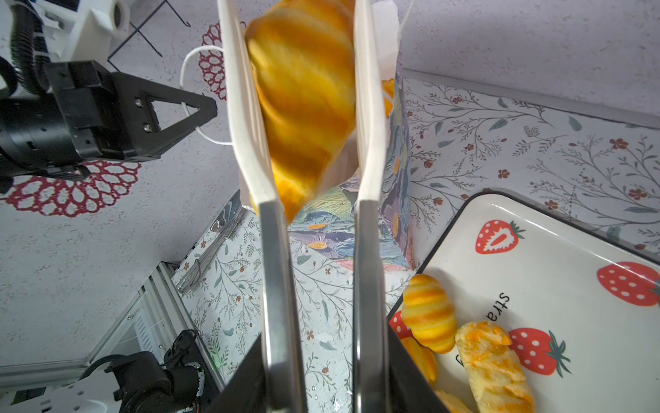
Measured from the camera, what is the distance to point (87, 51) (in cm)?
20.0

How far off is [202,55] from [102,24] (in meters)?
0.345

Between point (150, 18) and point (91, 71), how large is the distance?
1.108 feet

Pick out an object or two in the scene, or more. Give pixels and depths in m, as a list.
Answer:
- glossy golden toy croissant [303, 104]: 0.109 m

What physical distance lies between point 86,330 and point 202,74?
0.645 meters

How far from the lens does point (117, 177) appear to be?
487 mm

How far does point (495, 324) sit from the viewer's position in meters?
0.287

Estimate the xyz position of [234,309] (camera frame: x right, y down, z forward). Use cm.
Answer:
(-19.9, 19.8, 48.8)

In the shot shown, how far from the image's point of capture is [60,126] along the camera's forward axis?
0.181 m

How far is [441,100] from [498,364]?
431mm

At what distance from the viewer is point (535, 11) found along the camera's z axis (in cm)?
34.6

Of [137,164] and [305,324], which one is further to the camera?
[137,164]

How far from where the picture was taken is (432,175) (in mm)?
430

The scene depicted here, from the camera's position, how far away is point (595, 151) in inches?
13.69

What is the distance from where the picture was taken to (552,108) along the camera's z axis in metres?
0.401

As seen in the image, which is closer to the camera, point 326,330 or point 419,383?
point 419,383

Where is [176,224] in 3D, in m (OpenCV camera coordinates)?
(-0.409, 0.043, 0.619)

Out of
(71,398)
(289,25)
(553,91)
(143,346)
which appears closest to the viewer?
(289,25)
